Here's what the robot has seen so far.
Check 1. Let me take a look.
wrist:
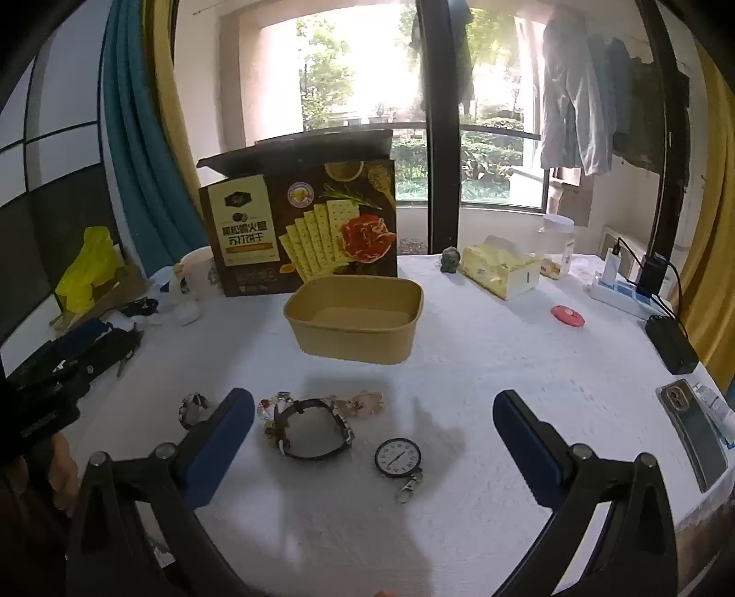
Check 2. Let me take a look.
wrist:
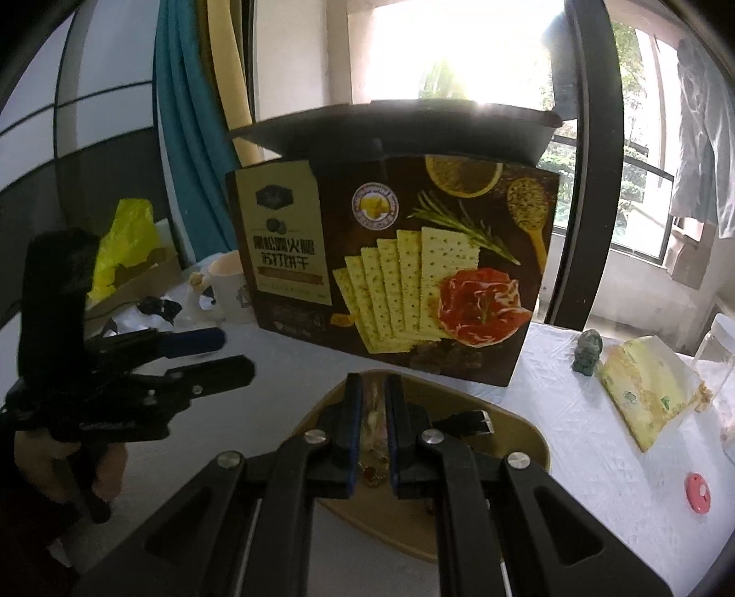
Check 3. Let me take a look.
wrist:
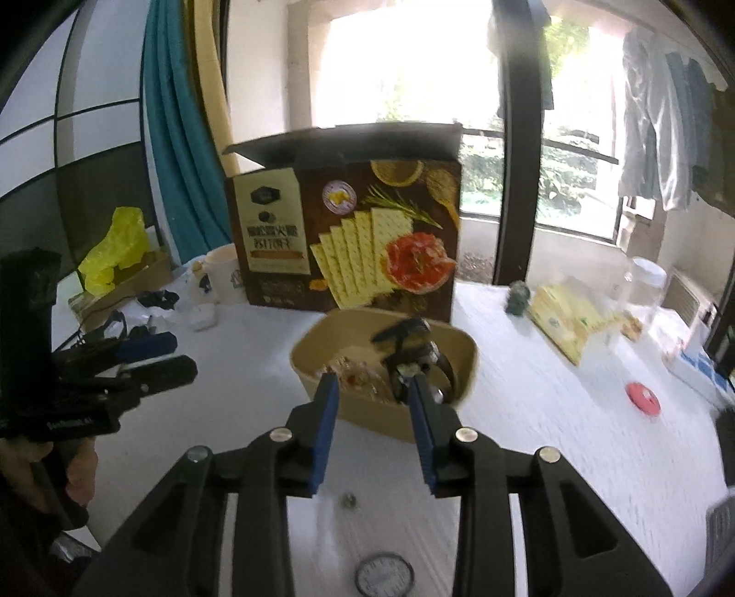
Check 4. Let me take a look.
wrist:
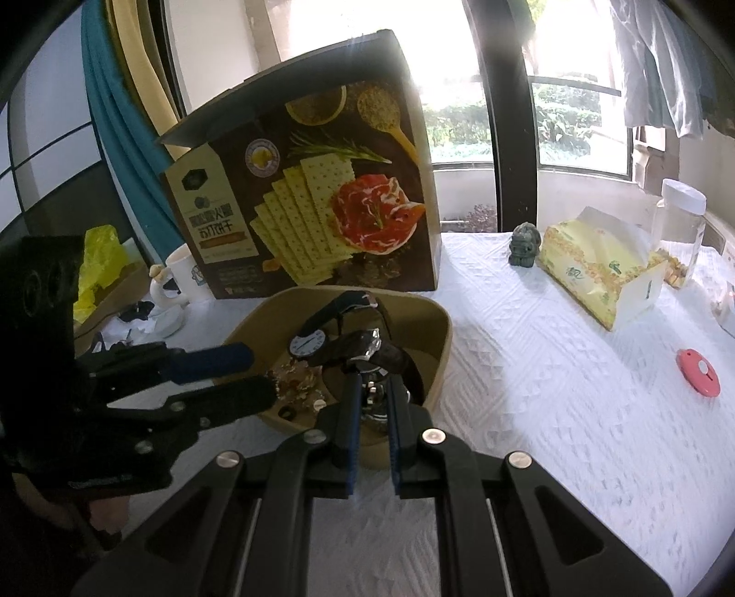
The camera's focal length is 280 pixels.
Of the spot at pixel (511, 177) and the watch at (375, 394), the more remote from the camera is the spot at pixel (511, 177).
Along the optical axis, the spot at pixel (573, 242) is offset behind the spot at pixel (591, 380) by 63 mm.
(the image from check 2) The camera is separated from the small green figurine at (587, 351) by 248 mm.
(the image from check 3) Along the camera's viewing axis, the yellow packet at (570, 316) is 294 mm out.
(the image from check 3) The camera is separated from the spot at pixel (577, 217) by 1643 mm.
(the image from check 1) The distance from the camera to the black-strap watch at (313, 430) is 251 mm.
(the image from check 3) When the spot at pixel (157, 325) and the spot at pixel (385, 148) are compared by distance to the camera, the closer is the spot at pixel (385, 148).
